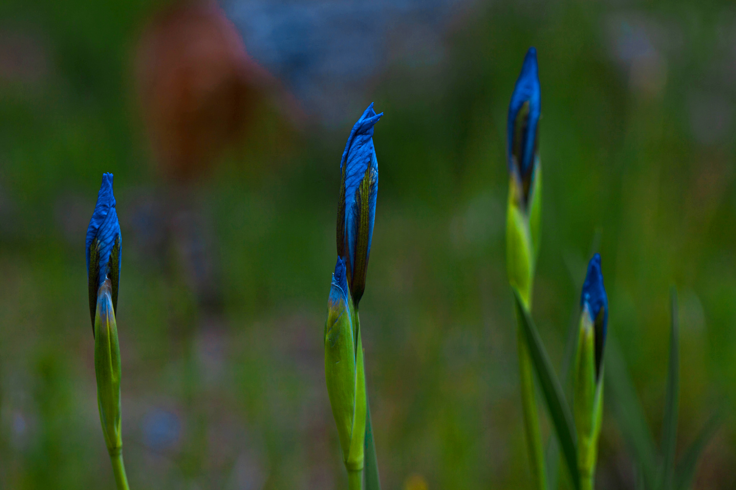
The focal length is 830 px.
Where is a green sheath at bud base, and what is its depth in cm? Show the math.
Location: (344, 373)
Opposite edges: (338, 261), (353, 472)
Apparent size = sqrt((353 - 338)^2 + (472 - 261)^2) = 212 px
Physical size: about 5.8 cm
Depth = focal length * physical size / apparent size = 830 * 5.8 / 212 = 22.7 cm
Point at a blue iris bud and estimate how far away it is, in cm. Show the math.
Location: (358, 200)
Opposite edges: (356, 306), (371, 104)
Apparent size = sqrt((371 - 356)^2 + (306 - 104)^2) = 203 px
Physical size: about 5.5 cm
Depth = focal length * physical size / apparent size = 830 * 5.5 / 203 = 22.5 cm
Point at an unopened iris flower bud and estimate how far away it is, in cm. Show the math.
Location: (524, 178)
Opposite edges: (522, 296), (530, 48)
Apparent size = sqrt((530 - 522)^2 + (296 - 48)^2) = 248 px
Physical size: about 8.7 cm
Depth = focal length * physical size / apparent size = 830 * 8.7 / 248 = 29.1 cm
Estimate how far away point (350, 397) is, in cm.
22.7
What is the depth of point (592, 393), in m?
0.261
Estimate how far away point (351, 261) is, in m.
0.227
